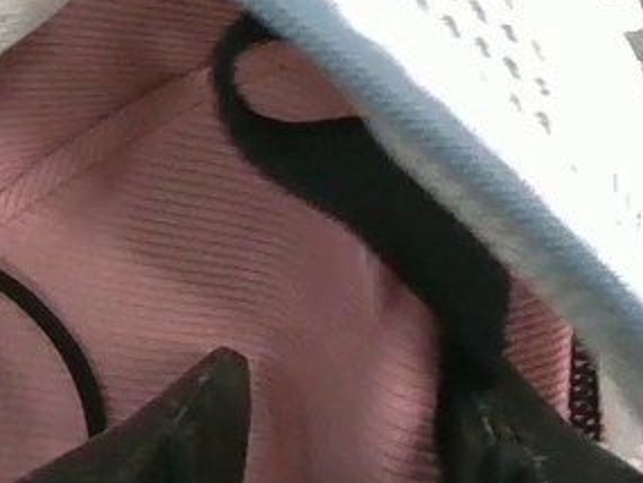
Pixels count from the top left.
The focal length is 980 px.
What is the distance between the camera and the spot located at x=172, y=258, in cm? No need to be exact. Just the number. 17
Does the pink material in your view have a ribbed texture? Yes, it has fine raised lines across it.
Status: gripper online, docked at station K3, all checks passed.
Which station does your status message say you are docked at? Station K3
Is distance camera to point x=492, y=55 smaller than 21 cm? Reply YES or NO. YES
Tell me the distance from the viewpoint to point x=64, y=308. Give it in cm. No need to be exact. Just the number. 17
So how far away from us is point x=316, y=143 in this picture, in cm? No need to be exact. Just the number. 14
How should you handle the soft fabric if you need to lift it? Pinch it gently, without snagging
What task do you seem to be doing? Handling a soft fabric item
